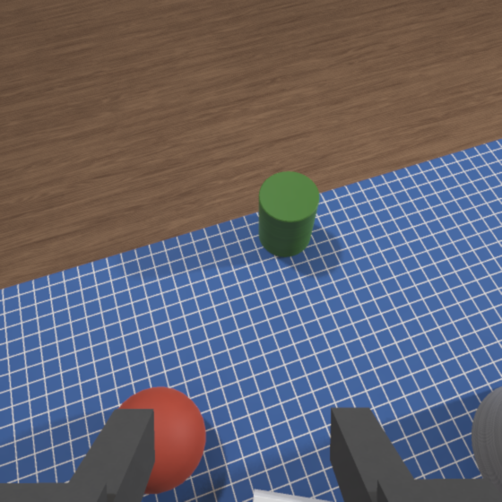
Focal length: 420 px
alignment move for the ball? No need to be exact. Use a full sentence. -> For a straight-on approach to the ball, shift the end effector 38mm to the left and 60mm down.
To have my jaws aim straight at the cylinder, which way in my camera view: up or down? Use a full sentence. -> Seen from the hand camera, aiming at the cylinder calls for a shift up.
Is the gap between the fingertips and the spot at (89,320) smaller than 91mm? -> No
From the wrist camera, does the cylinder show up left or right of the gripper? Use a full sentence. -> With respect to the fingers, the cylinder is located on the right.
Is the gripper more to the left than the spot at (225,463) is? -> No
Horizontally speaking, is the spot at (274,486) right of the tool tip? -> Yes
